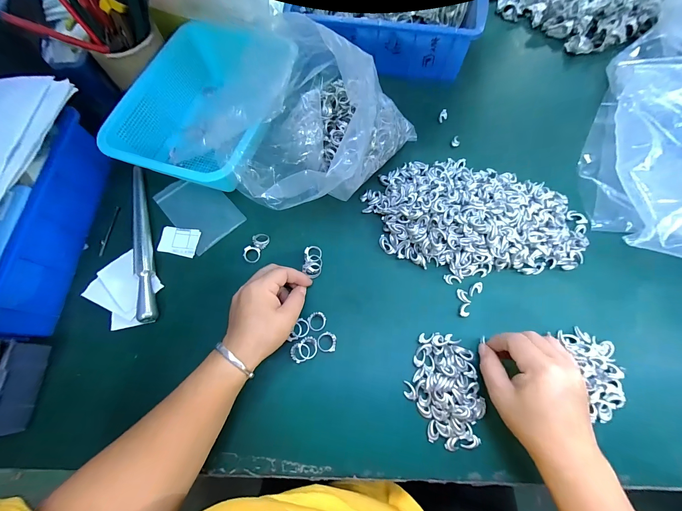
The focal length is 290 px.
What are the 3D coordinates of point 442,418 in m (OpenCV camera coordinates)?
(0.106, 0.172, 0.305)

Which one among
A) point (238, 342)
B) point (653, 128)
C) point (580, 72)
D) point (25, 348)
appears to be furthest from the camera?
point (580, 72)

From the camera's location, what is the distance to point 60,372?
1.150ft

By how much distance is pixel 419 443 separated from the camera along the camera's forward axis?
303mm

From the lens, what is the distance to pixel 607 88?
1.513 ft

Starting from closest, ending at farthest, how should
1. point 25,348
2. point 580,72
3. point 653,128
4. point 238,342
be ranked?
1. point 238,342
2. point 25,348
3. point 653,128
4. point 580,72

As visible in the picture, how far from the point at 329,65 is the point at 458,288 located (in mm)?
319

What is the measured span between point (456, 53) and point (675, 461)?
1.829 ft

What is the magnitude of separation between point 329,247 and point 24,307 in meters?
0.36

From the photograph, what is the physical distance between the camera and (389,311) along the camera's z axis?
1.172ft

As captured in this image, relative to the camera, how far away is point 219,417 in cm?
29.0

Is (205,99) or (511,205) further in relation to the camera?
(205,99)

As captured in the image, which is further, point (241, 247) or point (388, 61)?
point (388, 61)

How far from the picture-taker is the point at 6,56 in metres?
0.34

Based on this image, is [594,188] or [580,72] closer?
[594,188]

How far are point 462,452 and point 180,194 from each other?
484 mm

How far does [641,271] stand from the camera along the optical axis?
1.147ft

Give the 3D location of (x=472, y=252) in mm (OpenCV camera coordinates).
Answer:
(162, -3, 359)

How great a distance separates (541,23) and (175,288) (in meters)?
0.74

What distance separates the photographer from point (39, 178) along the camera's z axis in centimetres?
33.9

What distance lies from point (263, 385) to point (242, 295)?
107 mm

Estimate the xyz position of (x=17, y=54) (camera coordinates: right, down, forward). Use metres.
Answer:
(-0.394, -0.245, 0.354)

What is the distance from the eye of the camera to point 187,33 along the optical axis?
0.43 meters
